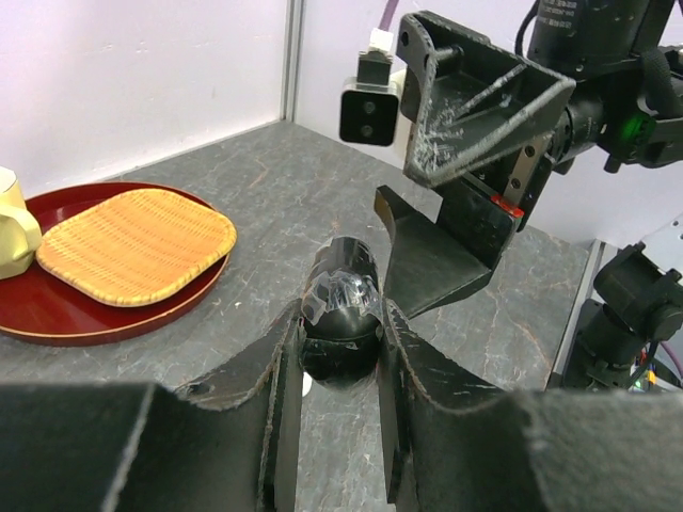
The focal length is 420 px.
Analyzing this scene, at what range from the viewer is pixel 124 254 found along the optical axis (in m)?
0.53

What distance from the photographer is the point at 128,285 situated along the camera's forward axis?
1.564ft

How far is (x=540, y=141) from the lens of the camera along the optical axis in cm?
20.2

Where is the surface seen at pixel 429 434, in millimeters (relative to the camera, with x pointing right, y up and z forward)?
(11, -23, 55)

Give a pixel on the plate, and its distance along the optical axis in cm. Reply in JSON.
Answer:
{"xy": [64, 320], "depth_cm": 44.2}

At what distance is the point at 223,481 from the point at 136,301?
44.5cm

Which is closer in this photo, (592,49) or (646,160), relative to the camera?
(592,49)

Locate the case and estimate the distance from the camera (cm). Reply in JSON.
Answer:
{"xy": [342, 299], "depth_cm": 11.8}

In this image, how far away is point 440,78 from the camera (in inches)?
7.85

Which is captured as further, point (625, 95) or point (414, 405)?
point (625, 95)

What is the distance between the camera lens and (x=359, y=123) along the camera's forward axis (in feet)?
0.98

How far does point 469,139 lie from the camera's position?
0.16 m

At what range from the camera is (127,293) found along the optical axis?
459 mm

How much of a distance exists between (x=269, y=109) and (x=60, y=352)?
713mm

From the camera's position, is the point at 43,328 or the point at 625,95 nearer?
the point at 625,95

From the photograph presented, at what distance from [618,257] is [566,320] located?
14.5 cm

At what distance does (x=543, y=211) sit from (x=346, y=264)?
2.509 feet

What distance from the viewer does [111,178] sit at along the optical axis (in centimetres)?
67.5

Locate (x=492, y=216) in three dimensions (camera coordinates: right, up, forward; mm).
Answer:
(82, 24, 235)
